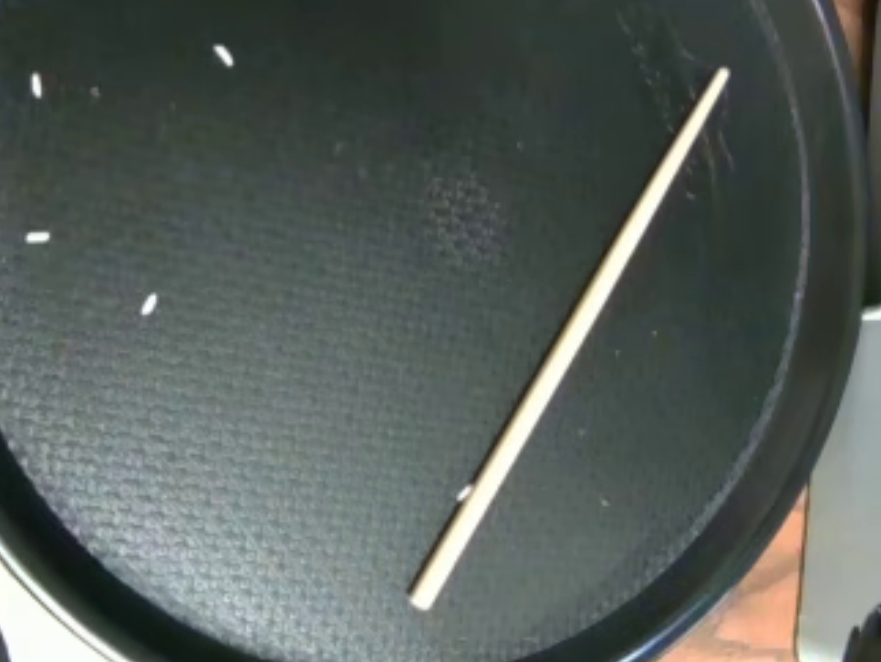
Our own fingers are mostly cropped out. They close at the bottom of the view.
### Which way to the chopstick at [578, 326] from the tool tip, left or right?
right

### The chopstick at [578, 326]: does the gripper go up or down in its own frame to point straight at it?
down

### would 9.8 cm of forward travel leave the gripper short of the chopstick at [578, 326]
yep

